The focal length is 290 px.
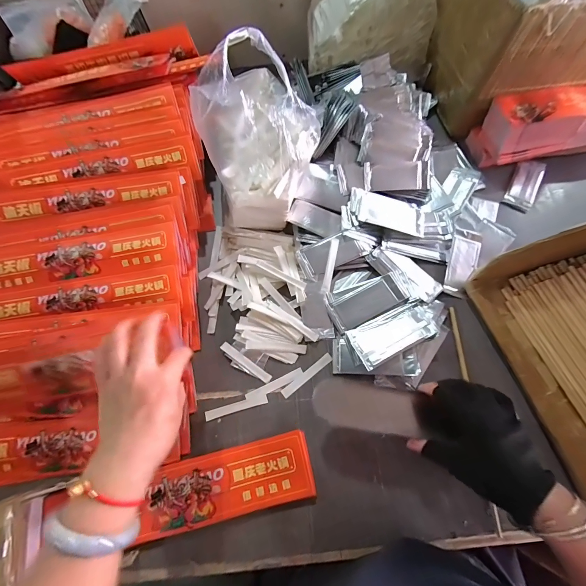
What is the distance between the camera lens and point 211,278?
495 millimetres

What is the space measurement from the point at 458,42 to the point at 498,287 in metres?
0.45

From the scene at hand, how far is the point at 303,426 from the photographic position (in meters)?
0.41

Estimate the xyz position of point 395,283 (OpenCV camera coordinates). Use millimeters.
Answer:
(164, -15, 466)

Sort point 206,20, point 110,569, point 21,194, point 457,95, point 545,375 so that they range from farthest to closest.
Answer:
1. point 206,20
2. point 457,95
3. point 21,194
4. point 545,375
5. point 110,569

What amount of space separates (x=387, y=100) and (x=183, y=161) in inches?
14.76

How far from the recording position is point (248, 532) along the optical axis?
37.1 cm

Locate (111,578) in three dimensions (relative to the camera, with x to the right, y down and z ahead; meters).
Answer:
(-0.142, 0.222, 0.227)

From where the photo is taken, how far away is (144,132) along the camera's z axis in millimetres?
476

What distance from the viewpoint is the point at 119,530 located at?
0.24m

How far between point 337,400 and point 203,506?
0.22 meters

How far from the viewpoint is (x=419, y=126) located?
0.52 metres

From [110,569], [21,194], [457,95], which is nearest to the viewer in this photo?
[110,569]

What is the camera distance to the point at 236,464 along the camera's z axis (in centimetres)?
38.9

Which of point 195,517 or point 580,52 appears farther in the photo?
point 580,52

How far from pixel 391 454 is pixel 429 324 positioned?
0.19 metres

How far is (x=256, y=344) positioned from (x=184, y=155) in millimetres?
329

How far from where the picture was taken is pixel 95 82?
19.71 inches

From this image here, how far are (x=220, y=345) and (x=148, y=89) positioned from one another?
1.449ft

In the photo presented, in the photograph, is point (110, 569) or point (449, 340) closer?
point (110, 569)

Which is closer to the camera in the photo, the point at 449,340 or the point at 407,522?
the point at 407,522

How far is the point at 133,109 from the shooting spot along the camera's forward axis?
0.48 meters

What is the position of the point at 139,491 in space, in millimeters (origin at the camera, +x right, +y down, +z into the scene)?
(-127, 164, 241)
